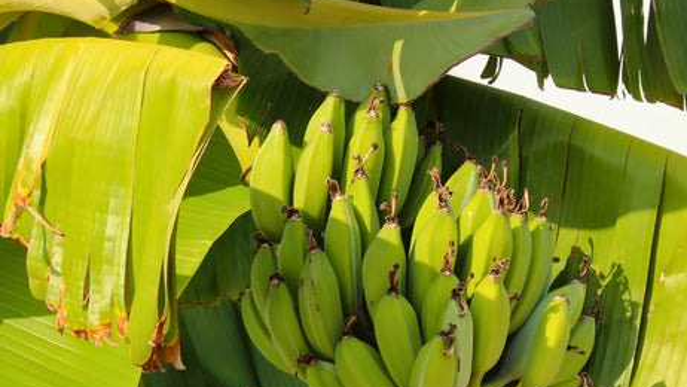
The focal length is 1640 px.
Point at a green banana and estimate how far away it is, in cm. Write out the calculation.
Position in the image: (344, 249)
Opposite edges: (333, 179), (353, 313)
Span in the image = √((353 - 333)² + (313 - 179)²) = 135 px
Actual span ≈ 13.4 cm
Depth = focal length · actual span / span in the image = 1640 · 13.4 / 135 = 162.8 cm
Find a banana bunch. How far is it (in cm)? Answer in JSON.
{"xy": [399, 293], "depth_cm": 157.7}
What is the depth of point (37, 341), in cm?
179.4
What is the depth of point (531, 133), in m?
1.930
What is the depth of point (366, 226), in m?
1.652
